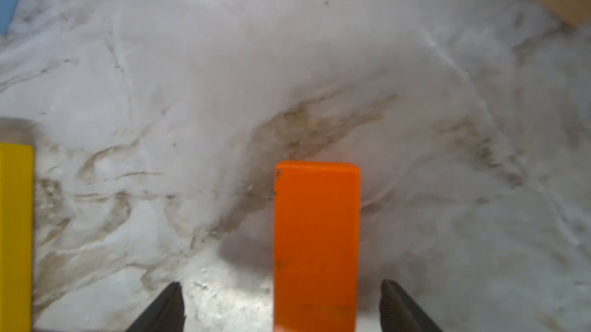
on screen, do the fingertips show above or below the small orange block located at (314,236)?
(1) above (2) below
(2) below
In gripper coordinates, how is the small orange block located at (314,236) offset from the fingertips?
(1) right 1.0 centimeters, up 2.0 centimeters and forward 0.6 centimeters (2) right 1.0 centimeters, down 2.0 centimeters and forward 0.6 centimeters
(1) right 1.0 centimeters, up 2.0 centimeters and forward 0.6 centimeters
